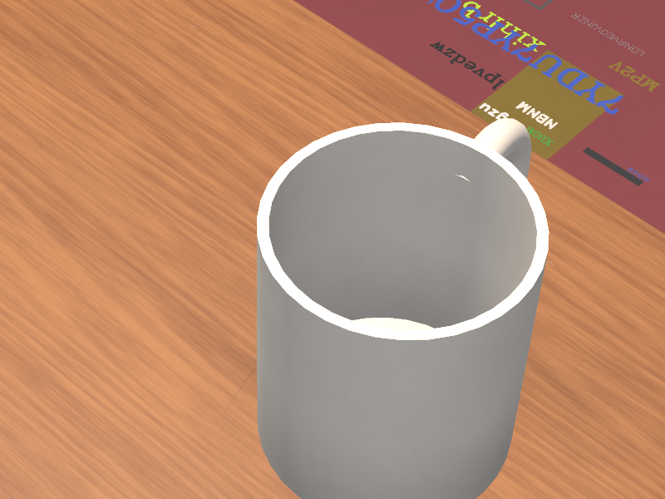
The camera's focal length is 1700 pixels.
Operator: the depth at the mug located at (397, 267)? A rough figure will do.
Robot: 19 inches
Operator: distance from camera to the surface at (469, 208)? A rough figure will do.
Robot: 18 inches
Operator: How much distance lies between the mug located at (397, 267) and the surface at (475, 397), point to point? A rough figure will do.
Robot: 3 inches
Operator: Depth of the surface at (361, 298) from the viewer? A rough figure will do.
Robot: 20 inches
Operator: Estimate the distance from the camera to the surface at (67, 328). A rough figure will do.
Robot: 20 inches
Operator: Less than 9 inches from the camera: is that where the surface at (475, 397) is?
Robot: no
Operator: what depth is the surface at (99, 283) at
A rough figure will do.
Robot: 21 inches
